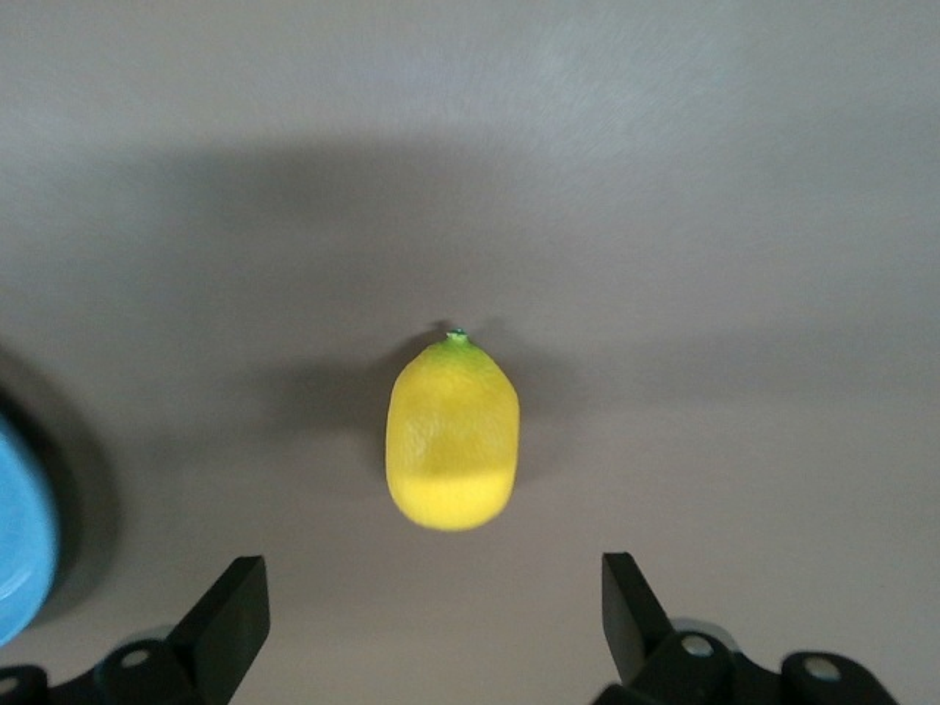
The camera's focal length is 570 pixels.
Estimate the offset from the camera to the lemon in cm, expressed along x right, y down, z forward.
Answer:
[-0.9, 3.3, 23.7]
